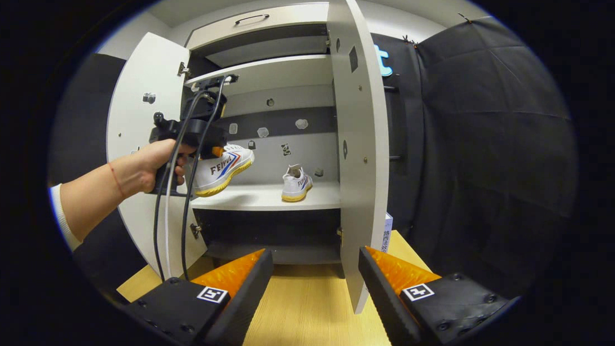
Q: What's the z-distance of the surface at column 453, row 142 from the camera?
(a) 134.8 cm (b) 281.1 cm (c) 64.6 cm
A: (c)
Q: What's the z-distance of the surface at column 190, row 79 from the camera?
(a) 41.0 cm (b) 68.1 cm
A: (a)
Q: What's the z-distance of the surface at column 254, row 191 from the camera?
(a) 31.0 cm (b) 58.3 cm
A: (b)
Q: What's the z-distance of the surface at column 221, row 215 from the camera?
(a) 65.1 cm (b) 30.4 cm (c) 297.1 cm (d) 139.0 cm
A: (a)
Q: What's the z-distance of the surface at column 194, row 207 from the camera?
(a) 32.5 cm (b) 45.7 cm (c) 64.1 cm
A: (b)
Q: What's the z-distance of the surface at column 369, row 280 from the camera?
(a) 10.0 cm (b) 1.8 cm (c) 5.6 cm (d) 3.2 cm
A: (a)
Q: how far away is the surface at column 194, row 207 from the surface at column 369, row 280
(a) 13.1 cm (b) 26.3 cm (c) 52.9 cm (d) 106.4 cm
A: (c)
